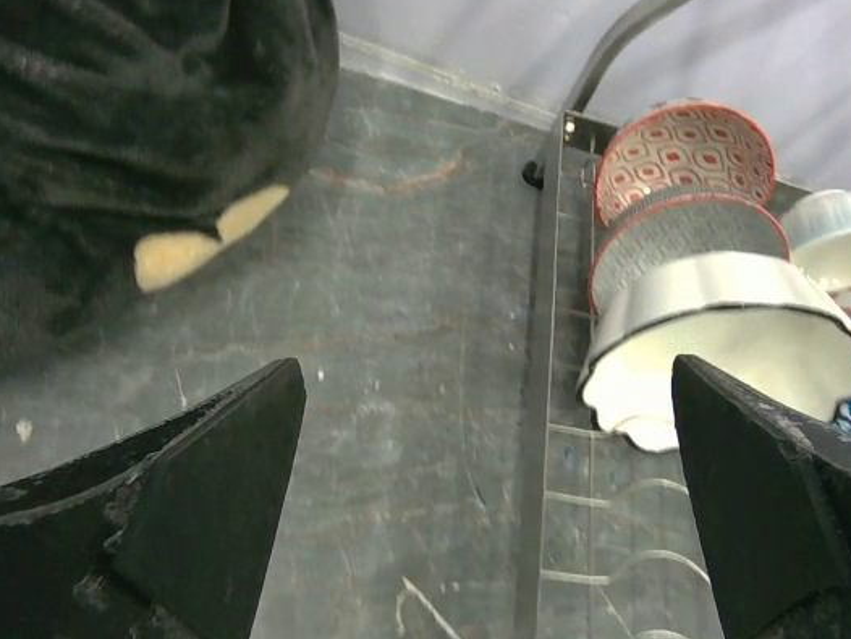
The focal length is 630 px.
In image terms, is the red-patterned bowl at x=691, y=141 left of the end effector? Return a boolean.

false

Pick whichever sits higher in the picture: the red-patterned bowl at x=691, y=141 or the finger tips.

the red-patterned bowl at x=691, y=141

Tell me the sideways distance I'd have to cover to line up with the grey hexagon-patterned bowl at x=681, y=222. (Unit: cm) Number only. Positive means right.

+10.7

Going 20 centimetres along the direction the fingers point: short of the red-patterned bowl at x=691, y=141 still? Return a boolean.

true

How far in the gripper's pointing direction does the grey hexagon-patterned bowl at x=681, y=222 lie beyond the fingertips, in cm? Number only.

17.0

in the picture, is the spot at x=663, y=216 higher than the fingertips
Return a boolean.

true

